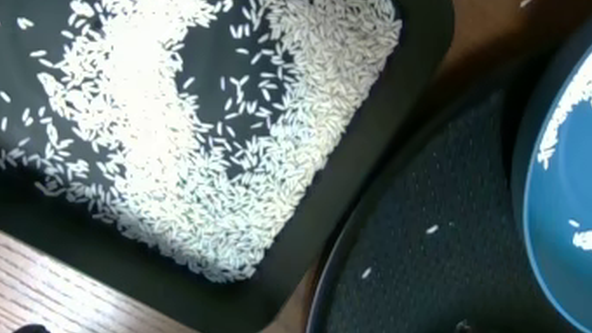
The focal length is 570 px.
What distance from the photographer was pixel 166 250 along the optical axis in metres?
0.283

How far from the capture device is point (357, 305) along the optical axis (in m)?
0.307

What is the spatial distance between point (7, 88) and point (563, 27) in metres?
0.276

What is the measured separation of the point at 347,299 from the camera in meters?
0.305

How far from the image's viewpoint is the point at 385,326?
1.023ft

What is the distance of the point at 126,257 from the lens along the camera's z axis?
0.274m

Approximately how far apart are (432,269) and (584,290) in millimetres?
76

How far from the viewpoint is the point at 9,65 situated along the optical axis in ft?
0.832

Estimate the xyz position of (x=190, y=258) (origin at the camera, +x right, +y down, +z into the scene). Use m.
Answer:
(-0.054, 0.047, 0.285)

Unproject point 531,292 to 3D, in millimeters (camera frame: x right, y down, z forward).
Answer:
(128, 69, 320)

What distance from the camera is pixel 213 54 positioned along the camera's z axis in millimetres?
267

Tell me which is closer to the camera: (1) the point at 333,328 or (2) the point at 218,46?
(2) the point at 218,46

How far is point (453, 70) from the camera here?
29.3 centimetres

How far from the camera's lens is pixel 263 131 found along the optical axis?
27.8 centimetres

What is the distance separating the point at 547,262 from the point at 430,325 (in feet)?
0.227

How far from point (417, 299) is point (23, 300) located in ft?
0.684

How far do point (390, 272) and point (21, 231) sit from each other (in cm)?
18.6

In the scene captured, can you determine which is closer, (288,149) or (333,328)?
(288,149)

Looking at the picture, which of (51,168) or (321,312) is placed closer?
(51,168)

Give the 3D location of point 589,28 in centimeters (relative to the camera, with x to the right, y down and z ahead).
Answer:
(13.6, -6.4, 27.1)

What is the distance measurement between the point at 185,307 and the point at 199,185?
60 millimetres
